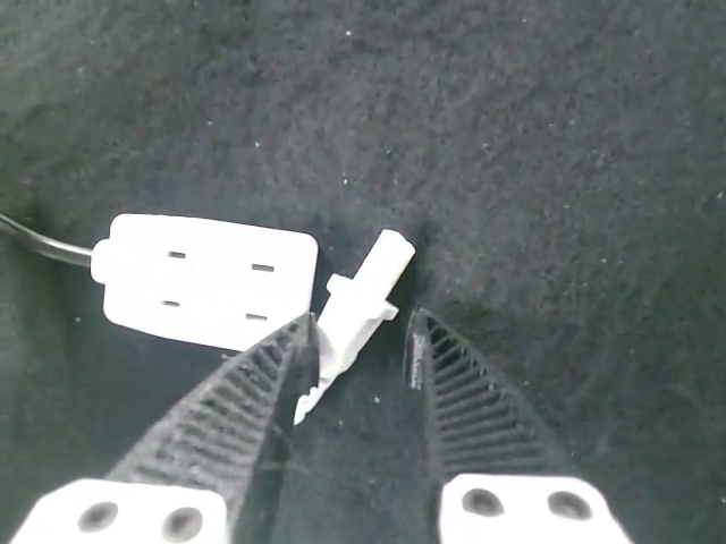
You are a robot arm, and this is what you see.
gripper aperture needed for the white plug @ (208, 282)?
About 1.2 in
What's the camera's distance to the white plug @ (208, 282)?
About 5.0 in
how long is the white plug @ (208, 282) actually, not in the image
About 2.3 in
